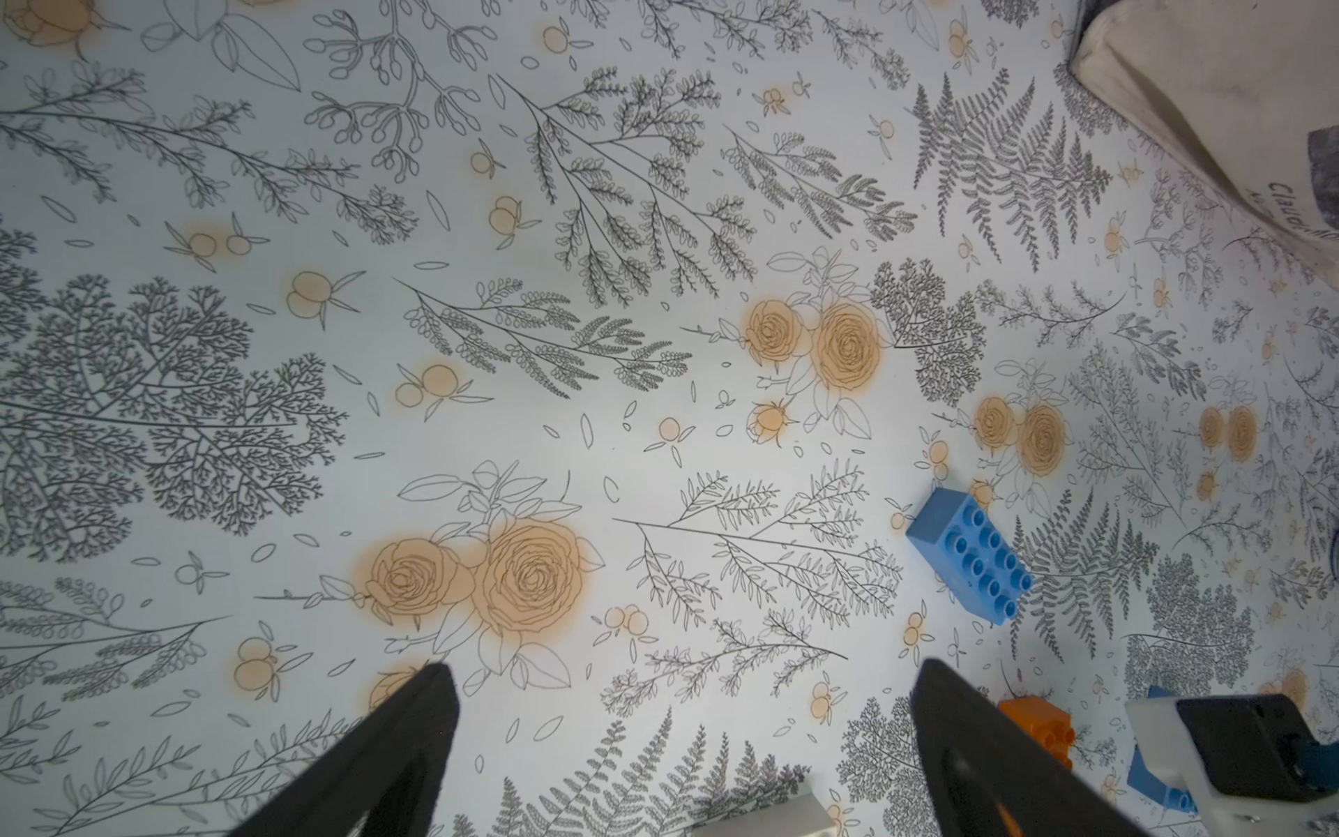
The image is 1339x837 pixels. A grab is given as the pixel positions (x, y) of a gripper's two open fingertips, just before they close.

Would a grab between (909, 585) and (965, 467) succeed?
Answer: Yes

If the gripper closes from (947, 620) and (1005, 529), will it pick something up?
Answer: Yes

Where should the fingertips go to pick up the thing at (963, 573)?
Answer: [[931, 614], [997, 506]]

